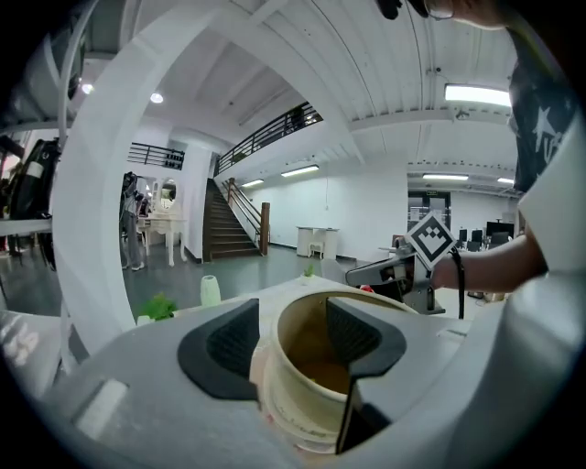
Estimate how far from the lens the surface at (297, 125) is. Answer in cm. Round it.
Approx. 292 cm
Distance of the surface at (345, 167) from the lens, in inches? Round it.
Approx. 126 in
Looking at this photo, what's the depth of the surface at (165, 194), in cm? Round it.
Approx. 212 cm
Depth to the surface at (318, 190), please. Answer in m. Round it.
Approx. 3.71 m
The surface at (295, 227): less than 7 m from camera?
Yes
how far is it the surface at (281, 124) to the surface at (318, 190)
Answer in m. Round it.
Approx. 2.21 m
